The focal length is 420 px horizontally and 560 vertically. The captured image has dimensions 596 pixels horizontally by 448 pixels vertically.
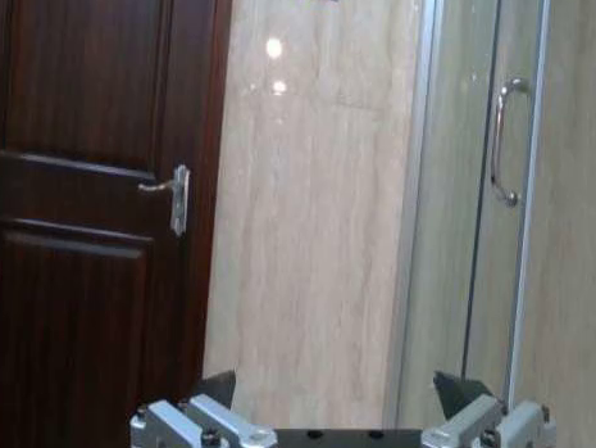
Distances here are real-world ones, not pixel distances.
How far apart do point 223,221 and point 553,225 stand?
3.298 feet

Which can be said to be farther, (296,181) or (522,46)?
(296,181)

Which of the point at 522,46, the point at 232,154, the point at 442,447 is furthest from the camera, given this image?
the point at 232,154

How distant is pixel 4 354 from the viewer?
4.055ft

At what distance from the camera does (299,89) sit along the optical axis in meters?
1.19

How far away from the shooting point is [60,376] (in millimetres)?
1245

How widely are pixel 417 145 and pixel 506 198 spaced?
0.46 m

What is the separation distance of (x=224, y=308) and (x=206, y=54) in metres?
0.53

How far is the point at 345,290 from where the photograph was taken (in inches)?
47.07

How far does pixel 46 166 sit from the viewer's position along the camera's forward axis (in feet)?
4.08

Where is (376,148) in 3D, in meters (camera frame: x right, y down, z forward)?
(0.230, -0.165, 1.203)

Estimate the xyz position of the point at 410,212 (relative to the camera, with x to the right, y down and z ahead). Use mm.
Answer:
(328, -25, 1183)

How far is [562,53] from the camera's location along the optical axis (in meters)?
1.24

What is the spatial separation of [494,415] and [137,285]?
4.046 feet

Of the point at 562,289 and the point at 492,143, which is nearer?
the point at 492,143

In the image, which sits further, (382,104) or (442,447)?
(382,104)

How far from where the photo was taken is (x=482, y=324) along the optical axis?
30.29 inches

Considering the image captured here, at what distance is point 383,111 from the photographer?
47.40 inches

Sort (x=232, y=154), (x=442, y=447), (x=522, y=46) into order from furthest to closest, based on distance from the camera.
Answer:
(x=232, y=154)
(x=522, y=46)
(x=442, y=447)

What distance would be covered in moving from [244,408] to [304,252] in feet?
1.23

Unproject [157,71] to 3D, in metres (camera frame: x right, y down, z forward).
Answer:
(-0.419, -0.341, 1.263)

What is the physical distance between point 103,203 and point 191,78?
0.38m

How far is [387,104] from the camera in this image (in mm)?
1205
